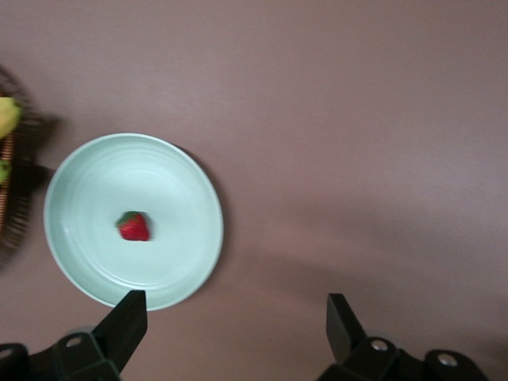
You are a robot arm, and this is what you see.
Does a 14 millimetres opening suffice to grasp the red strawberry across its width? Write 1 for yes and 0 for no.
0
